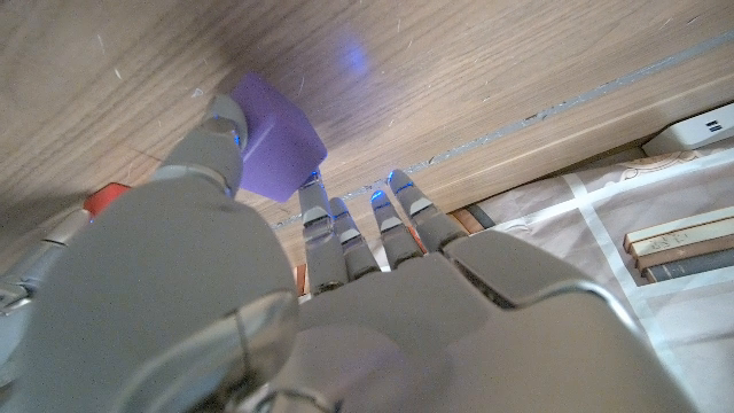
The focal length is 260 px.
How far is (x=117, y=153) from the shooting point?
0.602 ft

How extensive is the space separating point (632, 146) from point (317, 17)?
22.38 inches

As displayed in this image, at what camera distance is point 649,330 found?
37.6cm

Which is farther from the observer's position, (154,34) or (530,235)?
(530,235)

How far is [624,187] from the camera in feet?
1.343

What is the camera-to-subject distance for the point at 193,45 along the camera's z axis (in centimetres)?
13.2

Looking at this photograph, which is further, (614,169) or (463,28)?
(614,169)

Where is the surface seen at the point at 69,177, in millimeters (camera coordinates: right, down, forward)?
(-219, -24, 193)

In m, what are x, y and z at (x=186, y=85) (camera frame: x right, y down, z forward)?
(-0.102, -0.068, 0.150)

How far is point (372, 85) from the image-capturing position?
184 millimetres

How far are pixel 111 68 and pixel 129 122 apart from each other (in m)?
0.040

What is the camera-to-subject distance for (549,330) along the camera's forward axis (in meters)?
0.053

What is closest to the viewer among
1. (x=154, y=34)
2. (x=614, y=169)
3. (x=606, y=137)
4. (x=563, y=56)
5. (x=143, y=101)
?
(x=154, y=34)

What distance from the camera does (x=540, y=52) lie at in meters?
0.195

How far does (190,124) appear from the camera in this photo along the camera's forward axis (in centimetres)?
17.7

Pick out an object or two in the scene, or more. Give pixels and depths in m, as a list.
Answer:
- purple block (275, 146): 0.131 m

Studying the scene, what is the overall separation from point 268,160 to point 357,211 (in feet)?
0.898

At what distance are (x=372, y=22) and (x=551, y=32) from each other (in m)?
0.133
